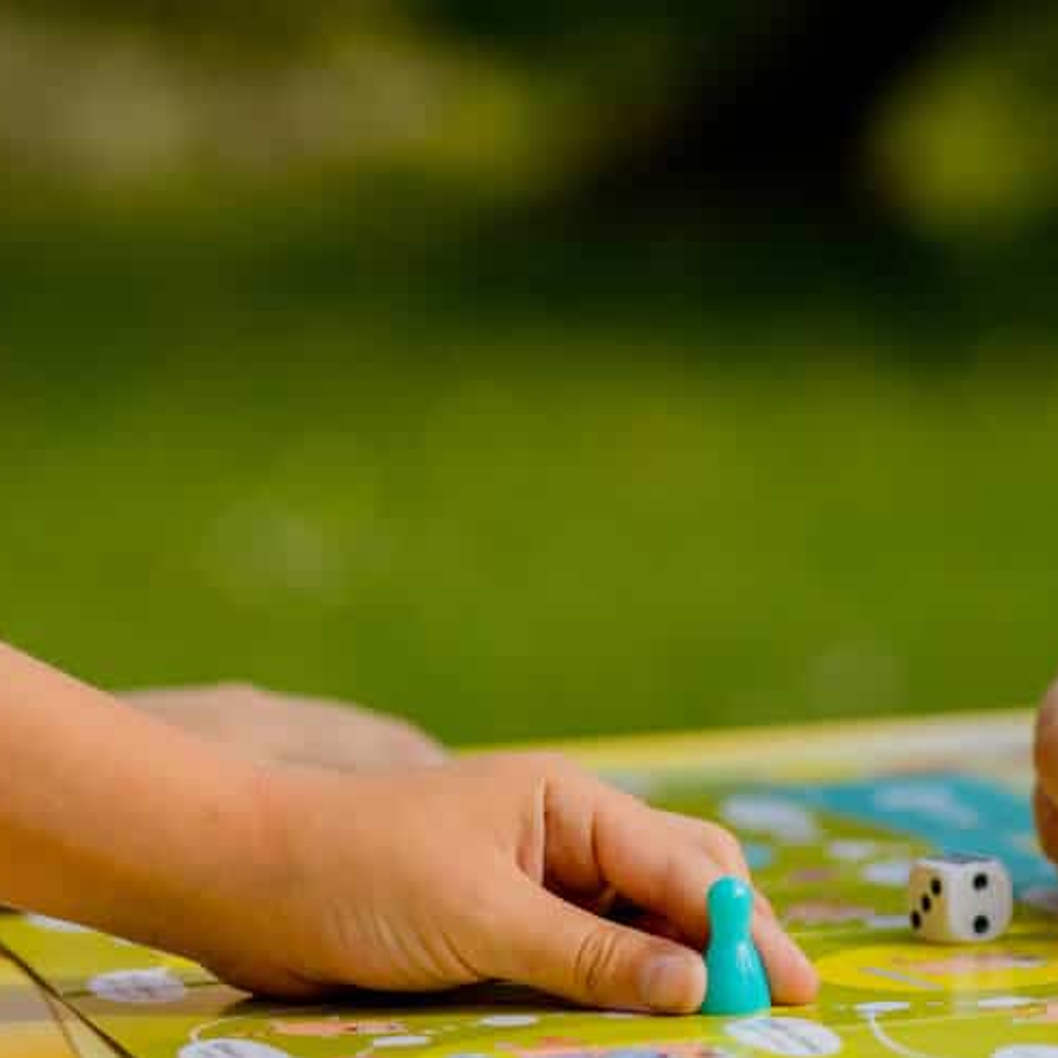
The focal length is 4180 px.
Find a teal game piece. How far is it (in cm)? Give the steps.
Location: (733, 953)
Edges: (726, 875), (737, 1013)
Span in pixels = √((737 - 726)² + (1013 - 875)²) = 138 px
True span ≈ 2.4 cm
Depth = focal length × true span / span in pixels = 4180 × 2.4 / 138 = 72.7 cm
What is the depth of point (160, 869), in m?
0.713
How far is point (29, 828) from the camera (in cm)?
70.8
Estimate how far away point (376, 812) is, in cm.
71.4
